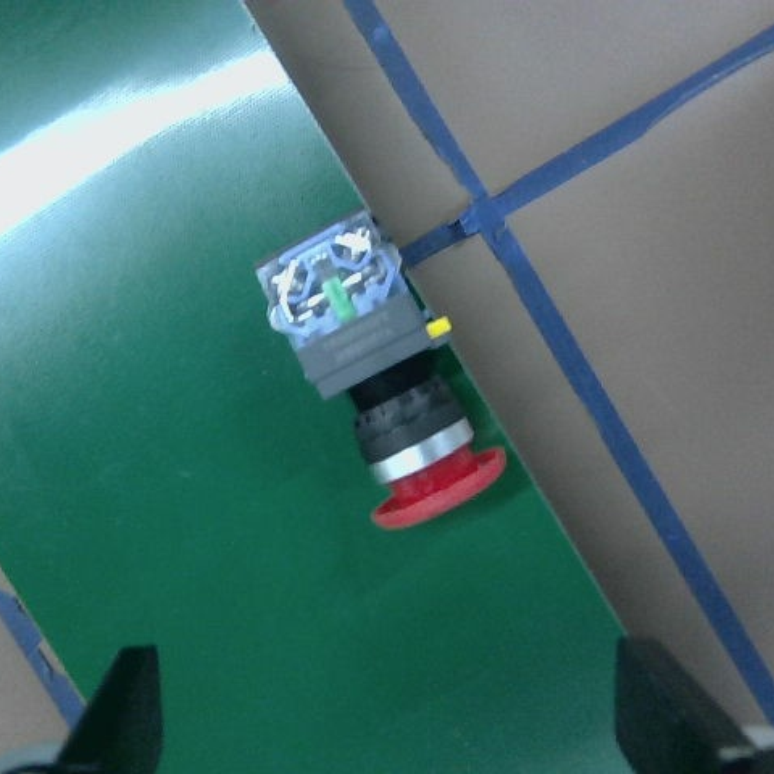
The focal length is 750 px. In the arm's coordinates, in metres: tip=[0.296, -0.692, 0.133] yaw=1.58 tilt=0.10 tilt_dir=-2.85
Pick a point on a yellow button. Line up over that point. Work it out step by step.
Yellow button: at (441, 326)
Where the gripper would land: (375, 587)
Offset right in the image ≈ 0.020 m
Offset up in the image ≈ 0.076 m
Image right, in the arm's axes = (cos(yaw), sin(yaw)) = (cos(1.58), sin(1.58)) = (-0.009, 1.000)
Image up, in the arm's axes = (-sin(yaw), cos(yaw)) = (-1.000, -0.009)
Move = offset right * image right + offset up * image up = 0.020 * (-0.009, 1.000) + 0.076 * (-1.000, -0.009) = (-0.076, 0.019) m
Goal = tip + move = (0.296, -0.692) + (-0.076, 0.019) = (0.220, -0.673) m
Length of the move = sqrt((-0.076)^2 + 0.019^2) = 0.078 m
Lined up before moving (within 0.02 m)? 0.078 >= 0.02, so no
